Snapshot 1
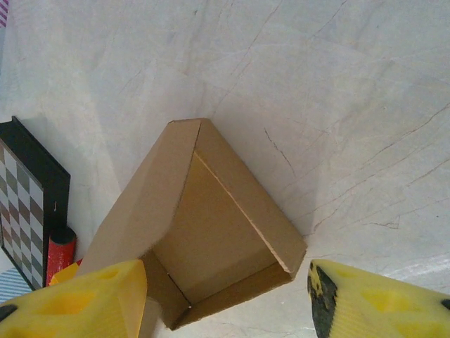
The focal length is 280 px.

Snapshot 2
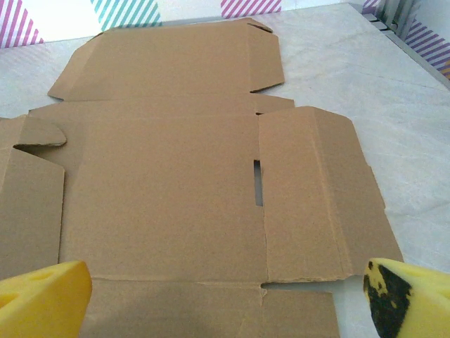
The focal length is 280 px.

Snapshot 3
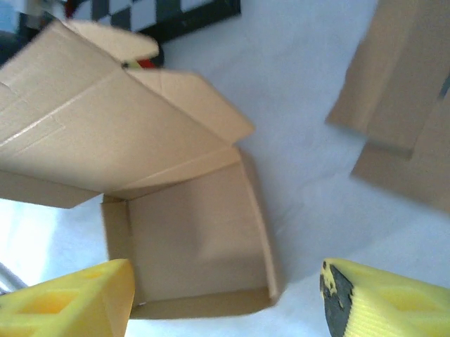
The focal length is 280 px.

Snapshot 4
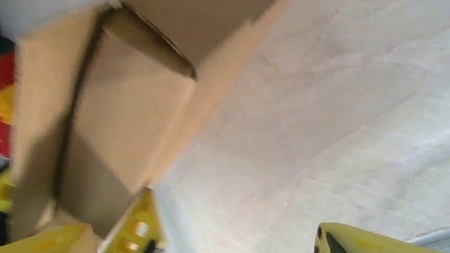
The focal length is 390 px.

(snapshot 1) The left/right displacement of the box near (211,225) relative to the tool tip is 1.3 cm left.
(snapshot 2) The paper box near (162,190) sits 11.0 cm from the gripper's fingertips.
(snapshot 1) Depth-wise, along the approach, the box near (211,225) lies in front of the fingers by 15.7 cm.
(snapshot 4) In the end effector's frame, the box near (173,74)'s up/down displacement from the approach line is 1.8 cm up.
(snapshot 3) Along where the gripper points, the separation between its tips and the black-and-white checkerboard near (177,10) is 30.4 cm.
